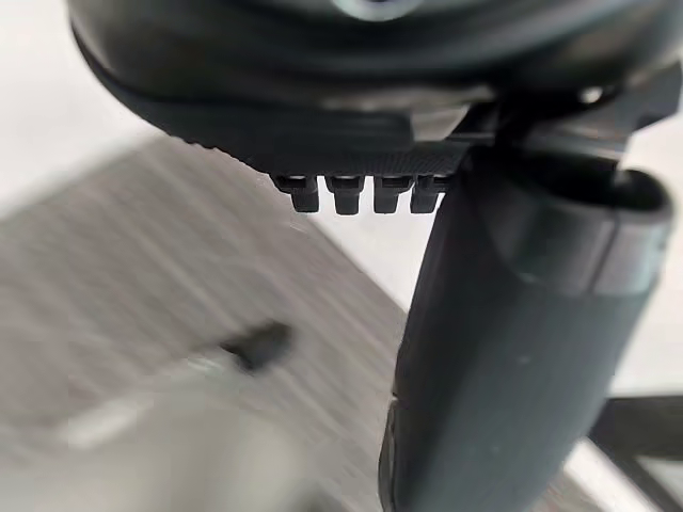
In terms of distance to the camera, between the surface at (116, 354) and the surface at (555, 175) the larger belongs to the surface at (116, 354).
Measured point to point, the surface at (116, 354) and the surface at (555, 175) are 0.614 m apart.
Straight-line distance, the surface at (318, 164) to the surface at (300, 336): 0.541 m.
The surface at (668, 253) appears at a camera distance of 0.299 m.
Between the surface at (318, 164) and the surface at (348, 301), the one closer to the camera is the surface at (318, 164).
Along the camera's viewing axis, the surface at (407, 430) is 0.064 m out.
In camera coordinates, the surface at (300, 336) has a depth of 0.577 m.
